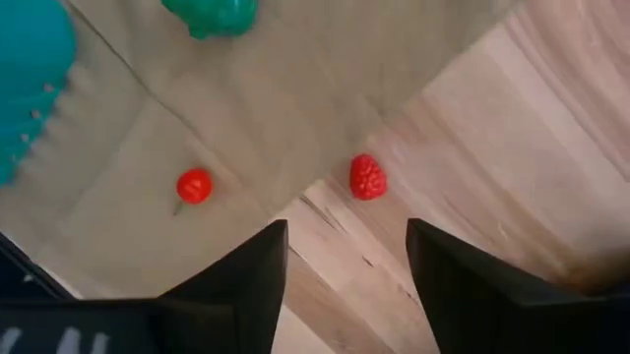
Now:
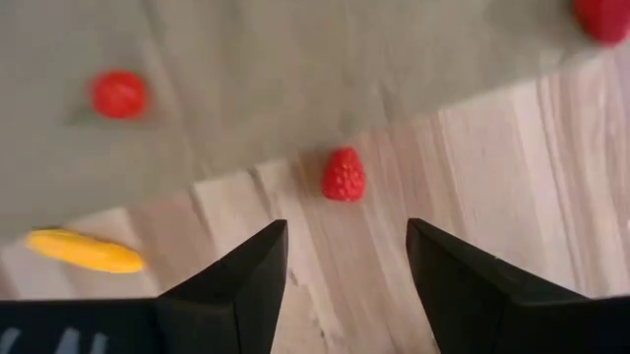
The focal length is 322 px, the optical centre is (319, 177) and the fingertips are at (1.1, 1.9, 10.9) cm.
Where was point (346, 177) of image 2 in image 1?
[366, 181]
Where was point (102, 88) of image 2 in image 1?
[183, 186]
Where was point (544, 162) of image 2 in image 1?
[545, 91]
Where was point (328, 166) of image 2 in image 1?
[351, 176]
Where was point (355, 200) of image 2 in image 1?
[382, 194]
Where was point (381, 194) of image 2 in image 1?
[404, 175]
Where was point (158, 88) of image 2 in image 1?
[216, 170]
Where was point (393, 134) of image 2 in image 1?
[392, 126]
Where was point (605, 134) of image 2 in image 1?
[600, 36]
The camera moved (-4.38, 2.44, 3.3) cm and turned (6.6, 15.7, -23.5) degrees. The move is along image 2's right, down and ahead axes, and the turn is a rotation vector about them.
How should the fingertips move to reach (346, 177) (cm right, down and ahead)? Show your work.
Same point in image 1: (366, 181)
Lens distortion: small
Without the rotation = (366, 181) rotated by (-6.6, -15.7, 23.5) degrees = (266, 218)
Disparity in x = 266 − 346 = -80 px
Pixels from centre = 266 − 319 = -53 px
Depth = (focal length × move right − pixels from centre × move ahead) / disparity = (322 × (-4.38) − (-53) × 3.3) / (-80) = (-1410.36 − (-174.9)) / (-80) = -1235.46 / (-80) = 15.4 cm
Right of the camera = (x − centre x) × depth / focal length = (346 − 319) × 15.4 / 322 = 1.3 cm
Down from the camera = (y − centre y) × depth / focal length = (177 − 177) × 15.4 / 322 = 0.0 cm
Offset = (right, down, depth) − fingertips = (1.3, 0.0, 15.4) − (1.1, 1.9, 10.9) = (0.2, -1.9, 4.5) cm
Would the fingertips close on that exact spot? no
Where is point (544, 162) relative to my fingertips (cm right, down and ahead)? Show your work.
Same point in image 1: (545, 91)
Lens distortion: small
Without the rotation = (545, 91) rotated by (-6.6, -15.7, 23.5) degrees = (438, 204)
Disparity in x = 438 − 544 = -106 px
Pixels from centre = 438 − 319 = 119 px
Depth = (focal length × move right − pixels from centre × move ahead) / disparity = (322 × (-4.38) − 119 × 3.3) / (-106) = (-1410.36 − 392.7) / (-106) = -1803.06 / (-106) = 17.0 cm
Right of the camera ≈ 12.1 cm
Down from the camera ≈ -0.8 cm
Offset = (right, down, depth) − fingertips = (12.1, -0.8, 17.0) − (1.1, 1.9, 10.9) = (11.0, -2.7, 6.1) cm
Would the fingertips close on that exact spot? no
